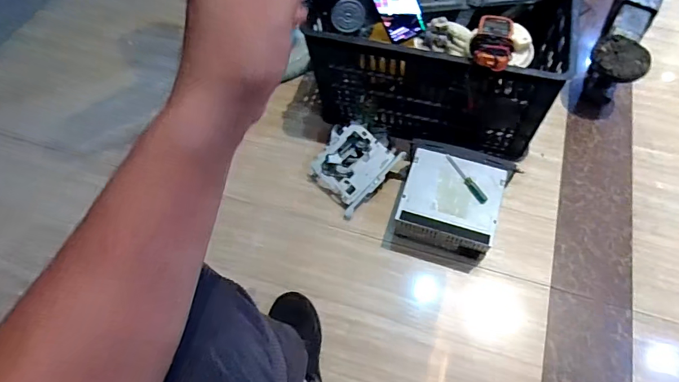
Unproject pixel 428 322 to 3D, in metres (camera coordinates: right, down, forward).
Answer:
(0.171, 0.247, 0.794)

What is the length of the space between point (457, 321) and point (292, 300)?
310mm

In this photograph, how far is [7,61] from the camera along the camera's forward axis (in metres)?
1.345

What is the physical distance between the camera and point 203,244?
0.286 metres

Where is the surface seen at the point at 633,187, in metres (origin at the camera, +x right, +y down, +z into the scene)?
(0.650, -0.006, 0.856)

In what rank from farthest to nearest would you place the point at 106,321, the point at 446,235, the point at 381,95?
1. the point at 381,95
2. the point at 446,235
3. the point at 106,321

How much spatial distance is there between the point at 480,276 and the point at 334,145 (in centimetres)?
41.2

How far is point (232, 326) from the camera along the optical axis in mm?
372

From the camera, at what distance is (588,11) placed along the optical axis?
1142mm

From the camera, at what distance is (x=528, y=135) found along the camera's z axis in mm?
831

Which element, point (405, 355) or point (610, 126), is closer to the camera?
point (405, 355)

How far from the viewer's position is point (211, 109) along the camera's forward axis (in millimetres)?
241

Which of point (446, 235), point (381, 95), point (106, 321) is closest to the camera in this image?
point (106, 321)

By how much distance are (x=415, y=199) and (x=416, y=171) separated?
59 millimetres

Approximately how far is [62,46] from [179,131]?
152.3 cm

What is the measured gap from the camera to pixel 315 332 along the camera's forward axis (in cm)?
78.2

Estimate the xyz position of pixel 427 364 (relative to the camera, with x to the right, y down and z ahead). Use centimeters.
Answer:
(16.2, 31.3, 76.9)

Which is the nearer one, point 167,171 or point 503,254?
point 167,171

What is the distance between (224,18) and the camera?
236 millimetres

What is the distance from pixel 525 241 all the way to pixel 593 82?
47.5 centimetres

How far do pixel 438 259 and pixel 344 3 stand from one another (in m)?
0.533

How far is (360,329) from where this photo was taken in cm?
79.7

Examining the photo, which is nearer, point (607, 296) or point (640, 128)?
point (607, 296)
